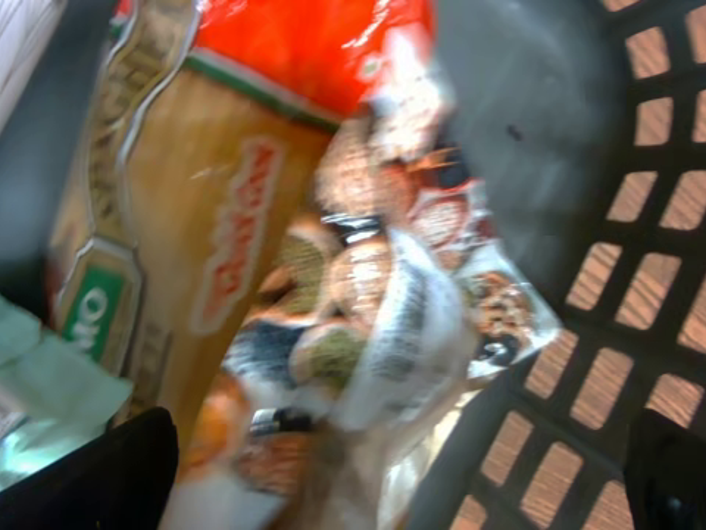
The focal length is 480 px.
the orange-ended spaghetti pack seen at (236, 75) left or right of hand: left
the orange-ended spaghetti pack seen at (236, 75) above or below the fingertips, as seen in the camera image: above
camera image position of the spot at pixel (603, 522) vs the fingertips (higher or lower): lower
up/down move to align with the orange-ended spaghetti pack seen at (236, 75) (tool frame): 63 mm up
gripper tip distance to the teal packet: 83 mm
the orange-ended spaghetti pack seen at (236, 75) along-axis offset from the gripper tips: 45 mm
